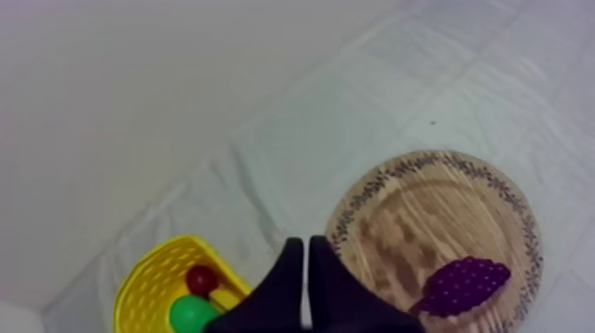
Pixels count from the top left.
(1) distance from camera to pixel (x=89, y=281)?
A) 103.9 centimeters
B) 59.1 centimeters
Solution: B) 59.1 centimeters
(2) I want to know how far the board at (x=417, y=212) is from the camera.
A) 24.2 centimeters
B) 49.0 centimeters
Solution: B) 49.0 centimeters
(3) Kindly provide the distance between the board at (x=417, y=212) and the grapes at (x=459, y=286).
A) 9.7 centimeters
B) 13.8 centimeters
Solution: B) 13.8 centimeters
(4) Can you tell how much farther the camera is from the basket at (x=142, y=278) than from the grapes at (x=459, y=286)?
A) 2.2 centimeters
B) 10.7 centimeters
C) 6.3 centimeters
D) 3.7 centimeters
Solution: C) 6.3 centimeters
